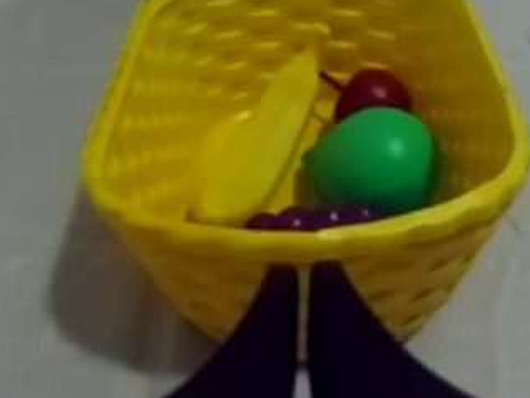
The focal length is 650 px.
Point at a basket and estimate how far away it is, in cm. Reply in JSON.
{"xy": [231, 15], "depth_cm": 41.4}
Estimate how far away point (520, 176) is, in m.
0.25
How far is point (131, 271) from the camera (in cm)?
35.0
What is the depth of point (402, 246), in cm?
23.1
